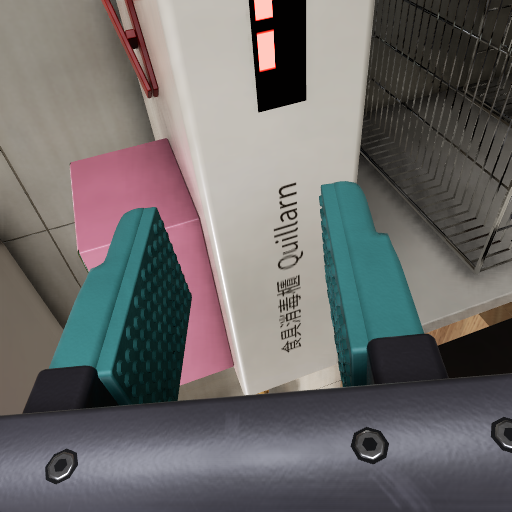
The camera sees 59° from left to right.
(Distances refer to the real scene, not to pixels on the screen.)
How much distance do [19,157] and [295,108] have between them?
53.3 cm

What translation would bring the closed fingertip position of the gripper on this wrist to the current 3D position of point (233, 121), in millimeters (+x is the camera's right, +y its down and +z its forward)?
(-9, -64, 92)

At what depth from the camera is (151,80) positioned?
11.82 inches

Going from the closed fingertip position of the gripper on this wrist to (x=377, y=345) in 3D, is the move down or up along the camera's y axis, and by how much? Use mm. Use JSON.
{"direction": "down", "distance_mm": 18}

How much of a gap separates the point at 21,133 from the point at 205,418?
65.0 centimetres

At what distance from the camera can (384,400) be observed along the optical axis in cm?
6.3

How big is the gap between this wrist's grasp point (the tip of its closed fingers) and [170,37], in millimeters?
111

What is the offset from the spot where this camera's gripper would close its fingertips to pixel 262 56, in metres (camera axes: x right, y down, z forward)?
(0.005, -0.088, 0.073)

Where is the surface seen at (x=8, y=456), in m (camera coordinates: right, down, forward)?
(-0.037, 0.030, 0.066)

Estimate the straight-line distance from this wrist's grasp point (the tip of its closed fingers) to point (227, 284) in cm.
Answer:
17.6

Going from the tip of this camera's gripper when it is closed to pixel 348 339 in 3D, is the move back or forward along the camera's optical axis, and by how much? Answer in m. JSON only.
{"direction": "back", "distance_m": 0.051}

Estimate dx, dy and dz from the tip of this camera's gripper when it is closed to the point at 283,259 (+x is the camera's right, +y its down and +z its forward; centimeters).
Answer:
(2.1, 0.5, 17.5)

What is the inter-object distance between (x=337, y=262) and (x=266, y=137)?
15.5 cm

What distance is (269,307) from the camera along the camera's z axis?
339 millimetres

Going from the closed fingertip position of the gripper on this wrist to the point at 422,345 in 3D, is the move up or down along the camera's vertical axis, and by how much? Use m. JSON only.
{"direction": "down", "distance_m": 0.018}

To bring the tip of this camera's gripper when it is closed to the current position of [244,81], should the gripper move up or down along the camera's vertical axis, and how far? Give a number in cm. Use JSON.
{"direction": "up", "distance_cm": 7.9}

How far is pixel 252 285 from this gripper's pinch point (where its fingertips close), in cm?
18.5

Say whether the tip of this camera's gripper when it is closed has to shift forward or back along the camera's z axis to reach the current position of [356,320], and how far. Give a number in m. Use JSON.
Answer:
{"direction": "back", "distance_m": 0.049}

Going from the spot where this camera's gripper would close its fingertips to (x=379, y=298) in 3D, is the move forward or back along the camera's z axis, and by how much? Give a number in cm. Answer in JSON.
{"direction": "back", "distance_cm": 4.7}

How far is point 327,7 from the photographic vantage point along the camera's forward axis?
20.0 centimetres
